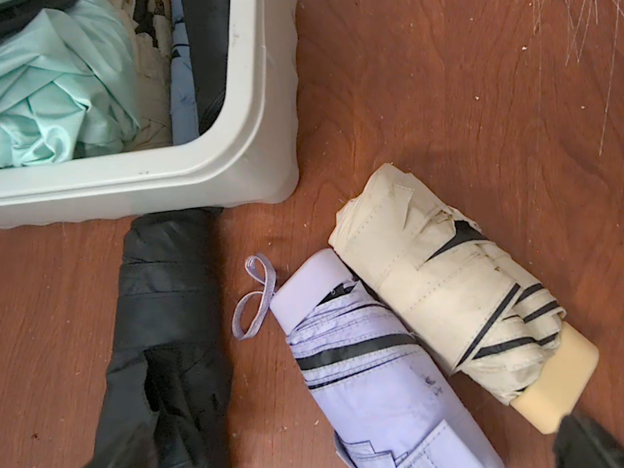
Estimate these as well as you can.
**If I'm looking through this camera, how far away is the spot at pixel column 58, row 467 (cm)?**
34.6 centimetres.

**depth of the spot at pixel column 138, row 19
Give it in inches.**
13.5 inches.

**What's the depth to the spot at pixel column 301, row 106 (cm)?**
33.8 centimetres.

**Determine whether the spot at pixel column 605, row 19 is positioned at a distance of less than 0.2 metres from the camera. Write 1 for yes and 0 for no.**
0

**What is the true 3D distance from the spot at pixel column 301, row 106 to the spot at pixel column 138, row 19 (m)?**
0.131 metres.

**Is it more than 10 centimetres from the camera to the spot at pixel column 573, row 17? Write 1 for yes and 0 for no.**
1

